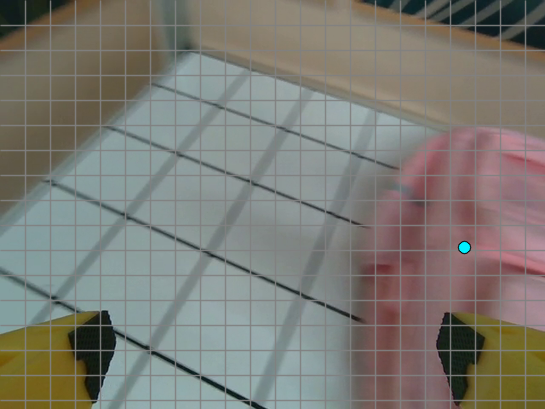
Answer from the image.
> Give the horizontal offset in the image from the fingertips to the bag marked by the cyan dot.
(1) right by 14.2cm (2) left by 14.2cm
1
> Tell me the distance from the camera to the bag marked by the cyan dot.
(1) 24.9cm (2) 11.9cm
1
